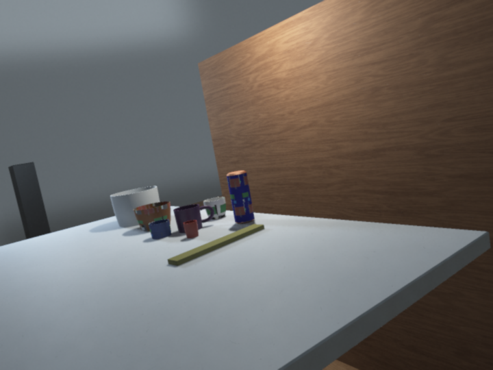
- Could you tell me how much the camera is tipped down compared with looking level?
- roughly 7 degrees
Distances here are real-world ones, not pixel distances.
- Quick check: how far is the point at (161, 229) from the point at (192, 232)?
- roughly 10.3 cm
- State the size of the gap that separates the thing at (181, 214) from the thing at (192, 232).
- roughly 3.8 cm
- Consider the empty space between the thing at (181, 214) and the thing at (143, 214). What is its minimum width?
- roughly 8.2 cm
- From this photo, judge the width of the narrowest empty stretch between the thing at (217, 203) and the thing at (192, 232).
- roughly 15.0 cm
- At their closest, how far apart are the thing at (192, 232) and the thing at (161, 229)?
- roughly 6.9 cm
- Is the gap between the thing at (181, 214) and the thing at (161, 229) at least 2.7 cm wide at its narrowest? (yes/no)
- no
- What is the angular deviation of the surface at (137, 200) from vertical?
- roughly 1 degree
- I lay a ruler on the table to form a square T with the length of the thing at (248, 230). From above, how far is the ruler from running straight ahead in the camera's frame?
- roughly 45 degrees
